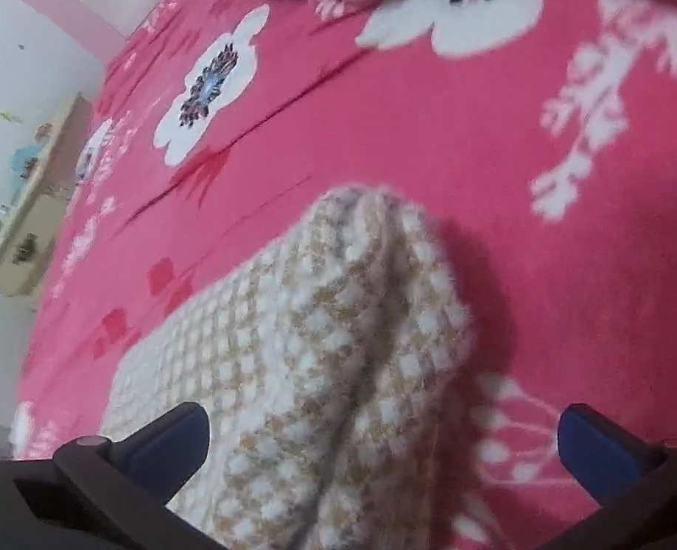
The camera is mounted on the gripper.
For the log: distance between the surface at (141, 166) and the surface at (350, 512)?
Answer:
approximately 64 centimetres
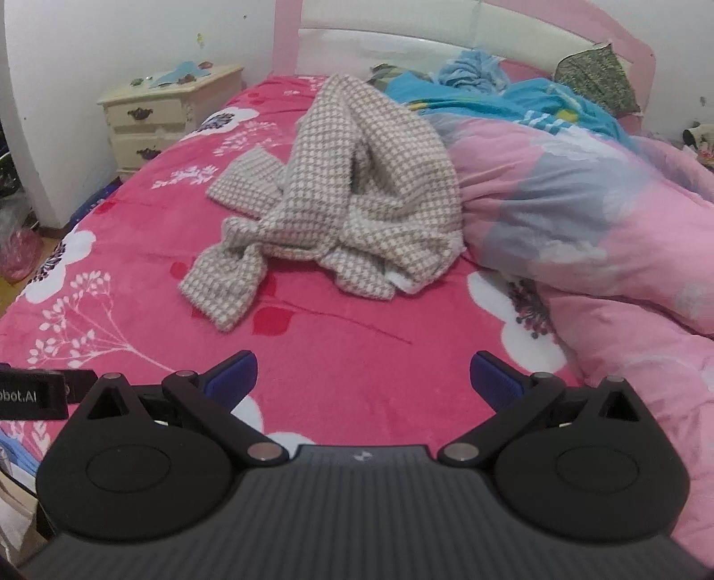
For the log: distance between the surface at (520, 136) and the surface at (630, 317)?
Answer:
approximately 28 centimetres
